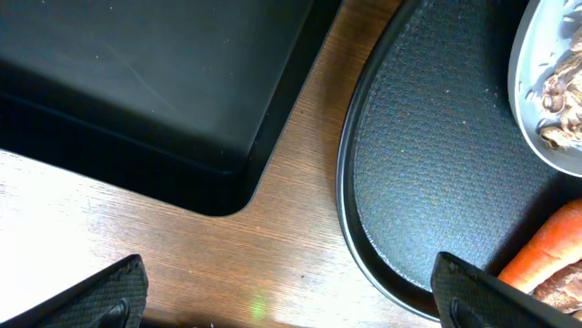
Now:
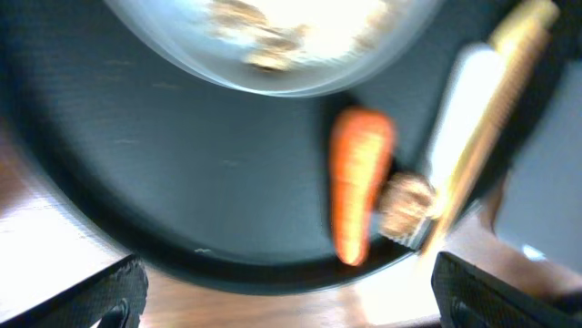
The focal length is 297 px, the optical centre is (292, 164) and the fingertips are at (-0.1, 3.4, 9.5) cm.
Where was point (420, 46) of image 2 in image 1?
out of view
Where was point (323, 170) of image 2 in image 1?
[517, 237]
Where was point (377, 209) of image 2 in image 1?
[555, 285]
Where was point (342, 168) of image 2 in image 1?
[553, 241]
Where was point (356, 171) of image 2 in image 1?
[569, 250]
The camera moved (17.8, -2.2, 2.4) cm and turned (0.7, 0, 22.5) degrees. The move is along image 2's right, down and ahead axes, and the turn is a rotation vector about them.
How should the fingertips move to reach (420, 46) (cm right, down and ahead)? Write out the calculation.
Match in image 1: out of view, so can't triangulate
Estimated depth ≈ 20.1 cm
Right of the camera ≈ 8.8 cm
Down from the camera ≈ -8.1 cm
Offset = (right, down, depth) − fingertips = (8.8, -8.1, 20.1) − (-0.1, 3.4, 9.5) = (8.9, -11.5, 10.6) cm
If I closed now, would that point be between the fingertips? no
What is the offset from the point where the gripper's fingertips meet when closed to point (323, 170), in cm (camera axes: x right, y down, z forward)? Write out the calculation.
Match in image 1: (517, 237)
Lens distortion: small
Corrected for the turn = (517, 237) rotated by (-0.7, 0, -22.5) degrees = (529, 149)
Shift in x = 529 − 323 = 206 px
Pixels from centre = 529 − 292 = 237 px
Depth = (focal length × move right − pixels from centre × move ahead) ÷ shift = (297 × 17.8 − 237 × 2.4) ÷ 206 = (5286.6 − 568.8) ÷ 206 = 4717.8 ÷ 206 = 22.9 cm
Right of the camera = (x − centre x) × depth ÷ focal length = (323 − 292) × 22.9 ÷ 297 = 2.4 cm
Down from the camera = (y − centre y) × depth ÷ focal length = (170 − 164) × 22.9 ÷ 297 = 0.5 cm
Offset = (right, down, depth) − fingertips = (2.4, 0.5, 22.9) − (-0.1, 3.4, 9.5) = (2.5, -2.9, 13.4) cm
If I closed now, would that point be between the fingertips? no
